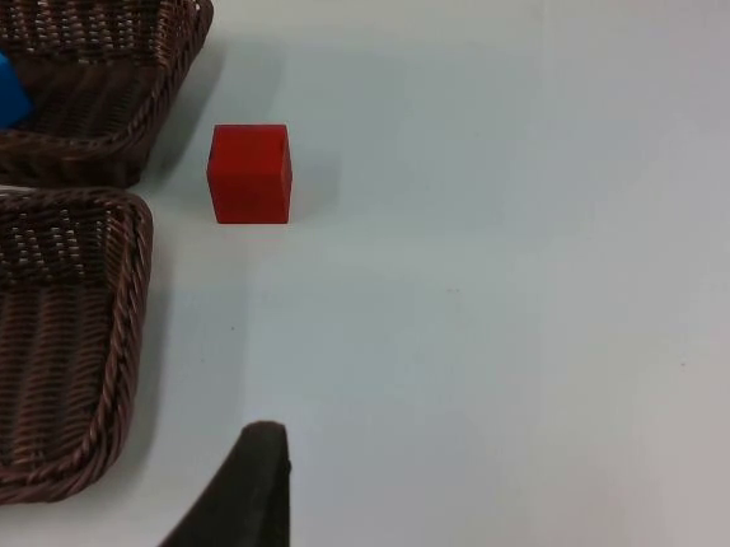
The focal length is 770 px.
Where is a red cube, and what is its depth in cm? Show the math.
Pixel: (248, 166)
Endpoints: (249, 125), (249, 223)
Span in pixels = 223 - 125 = 98 px
Physical span ≈ 6.6 cm
Depth = focal length · physical span / span in pixels = 770 · 6.6 / 98 = 51.9 cm
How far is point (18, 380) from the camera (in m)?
0.446
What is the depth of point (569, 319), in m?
0.466
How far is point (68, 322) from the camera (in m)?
0.471
